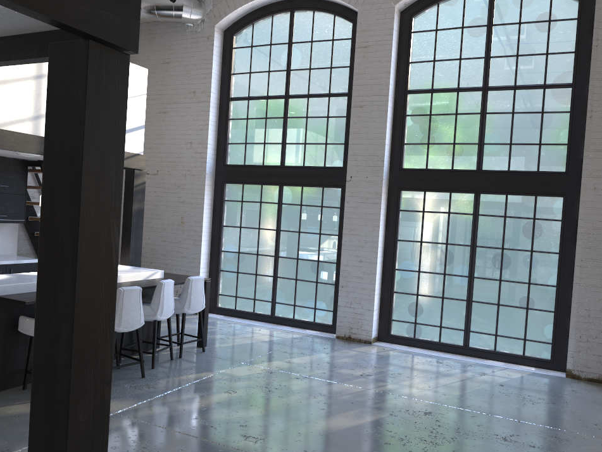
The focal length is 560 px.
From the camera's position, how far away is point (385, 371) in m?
6.55

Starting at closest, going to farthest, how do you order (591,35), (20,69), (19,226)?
1. (20,69)
2. (591,35)
3. (19,226)

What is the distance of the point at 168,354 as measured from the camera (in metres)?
6.64

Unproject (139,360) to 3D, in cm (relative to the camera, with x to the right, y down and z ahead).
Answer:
(-165, 137, 569)

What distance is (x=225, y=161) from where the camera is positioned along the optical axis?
9.36 meters

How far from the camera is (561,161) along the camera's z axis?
7.19 m

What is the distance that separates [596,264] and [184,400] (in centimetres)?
499

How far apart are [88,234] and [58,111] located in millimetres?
357

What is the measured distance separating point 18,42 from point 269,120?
288 inches

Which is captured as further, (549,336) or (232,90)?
(232,90)

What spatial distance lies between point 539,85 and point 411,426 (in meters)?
4.80

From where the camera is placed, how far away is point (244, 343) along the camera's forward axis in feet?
24.3

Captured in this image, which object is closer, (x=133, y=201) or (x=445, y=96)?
(x=133, y=201)

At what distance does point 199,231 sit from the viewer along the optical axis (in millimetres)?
9255

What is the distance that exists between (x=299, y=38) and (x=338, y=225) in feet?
9.89

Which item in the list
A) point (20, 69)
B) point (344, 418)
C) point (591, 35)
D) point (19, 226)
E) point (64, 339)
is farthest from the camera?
point (19, 226)

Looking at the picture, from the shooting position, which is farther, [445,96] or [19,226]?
[19,226]

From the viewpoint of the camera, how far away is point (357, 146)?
8060 millimetres

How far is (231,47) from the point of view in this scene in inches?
367

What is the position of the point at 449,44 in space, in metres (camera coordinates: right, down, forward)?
(2.05, -2.51, 7.83)

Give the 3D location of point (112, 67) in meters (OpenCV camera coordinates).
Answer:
(-0.54, -0.46, 1.61)

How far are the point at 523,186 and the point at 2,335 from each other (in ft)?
20.4

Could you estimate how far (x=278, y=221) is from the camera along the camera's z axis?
29.3 feet
